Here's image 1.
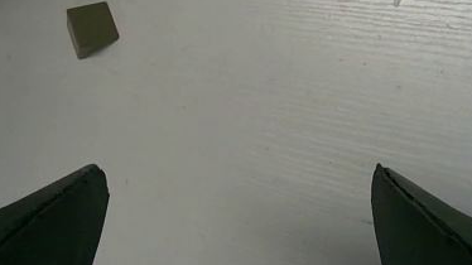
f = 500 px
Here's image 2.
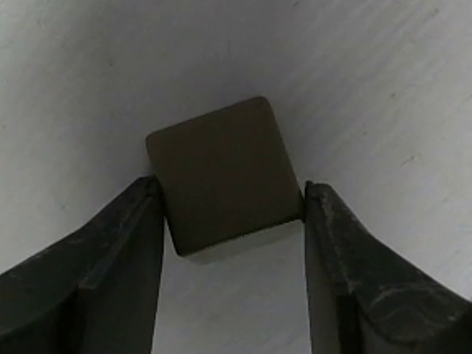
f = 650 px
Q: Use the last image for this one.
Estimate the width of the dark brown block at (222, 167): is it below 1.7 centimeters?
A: nope
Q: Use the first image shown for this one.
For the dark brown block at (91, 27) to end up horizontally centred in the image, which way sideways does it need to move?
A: right
